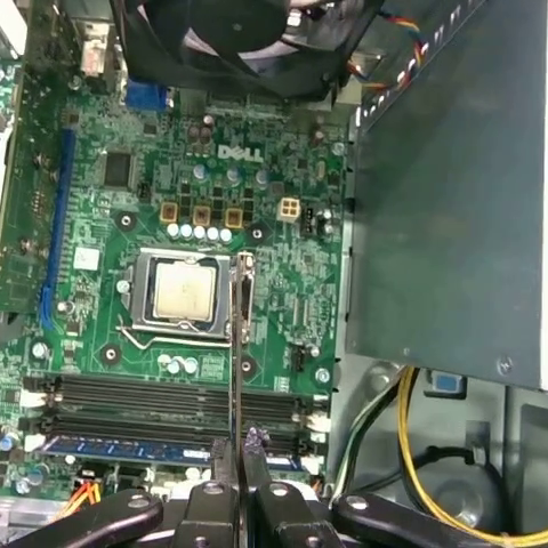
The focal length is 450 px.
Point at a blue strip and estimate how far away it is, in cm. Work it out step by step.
Location: (66, 134)
Endpoints: (45, 328), (68, 129)
Span in pixels = √((68 − 45)² + (328 − 129)²) = 200 px
Physical span ≈ 11.1 cm
Distance = focal length × physical span ÷ span in pixels = 450 × 11.1 ÷ 200 = 25.0 cm
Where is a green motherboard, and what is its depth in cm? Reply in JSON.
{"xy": [195, 188], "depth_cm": 26.1}
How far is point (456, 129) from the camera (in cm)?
16.7
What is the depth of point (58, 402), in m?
0.241
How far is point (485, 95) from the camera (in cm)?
15.1
